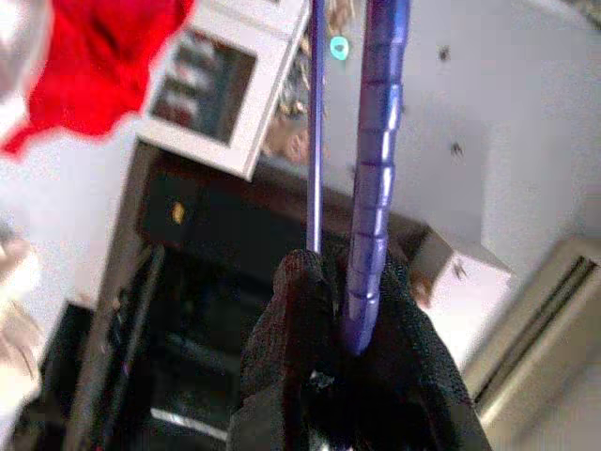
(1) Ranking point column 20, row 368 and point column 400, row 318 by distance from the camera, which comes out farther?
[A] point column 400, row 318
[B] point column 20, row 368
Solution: [B] point column 20, row 368
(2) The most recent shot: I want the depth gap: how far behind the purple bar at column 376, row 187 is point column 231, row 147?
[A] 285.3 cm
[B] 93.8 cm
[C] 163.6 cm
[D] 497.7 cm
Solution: [B] 93.8 cm
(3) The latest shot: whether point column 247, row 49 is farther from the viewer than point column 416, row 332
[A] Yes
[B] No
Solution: [A] Yes
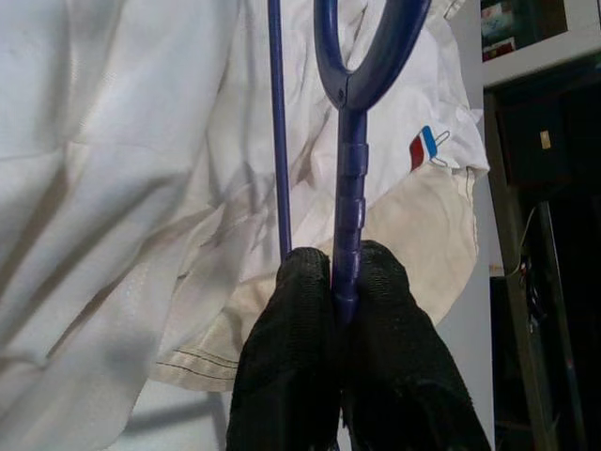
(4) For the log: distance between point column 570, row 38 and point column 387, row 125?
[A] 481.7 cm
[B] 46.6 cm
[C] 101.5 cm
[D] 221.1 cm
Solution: [C] 101.5 cm
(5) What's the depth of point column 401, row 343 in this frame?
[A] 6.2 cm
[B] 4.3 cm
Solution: [A] 6.2 cm
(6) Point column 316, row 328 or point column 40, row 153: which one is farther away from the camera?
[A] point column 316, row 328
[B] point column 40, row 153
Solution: [B] point column 40, row 153
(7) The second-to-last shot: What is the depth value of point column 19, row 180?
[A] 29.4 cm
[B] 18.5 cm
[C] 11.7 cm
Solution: [A] 29.4 cm
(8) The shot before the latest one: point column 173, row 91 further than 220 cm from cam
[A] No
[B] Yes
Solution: [A] No
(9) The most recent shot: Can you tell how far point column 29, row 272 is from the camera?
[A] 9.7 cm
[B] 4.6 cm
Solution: [A] 9.7 cm
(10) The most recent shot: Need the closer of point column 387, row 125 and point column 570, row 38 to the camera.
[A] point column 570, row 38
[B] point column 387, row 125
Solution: [B] point column 387, row 125
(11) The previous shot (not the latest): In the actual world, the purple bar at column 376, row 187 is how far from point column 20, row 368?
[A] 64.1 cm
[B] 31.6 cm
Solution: [B] 31.6 cm
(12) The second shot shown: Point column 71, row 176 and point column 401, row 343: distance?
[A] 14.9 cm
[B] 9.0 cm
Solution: [B] 9.0 cm
